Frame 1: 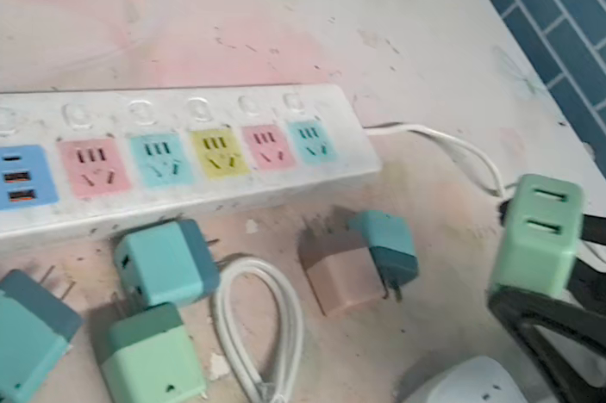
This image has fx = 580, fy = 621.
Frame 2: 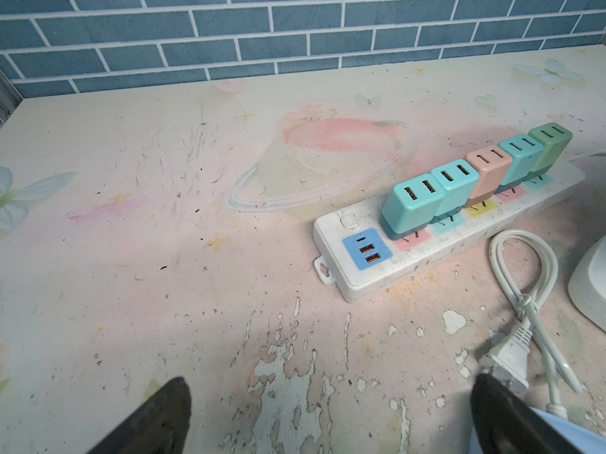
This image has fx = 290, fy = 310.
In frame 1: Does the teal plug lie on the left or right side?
left
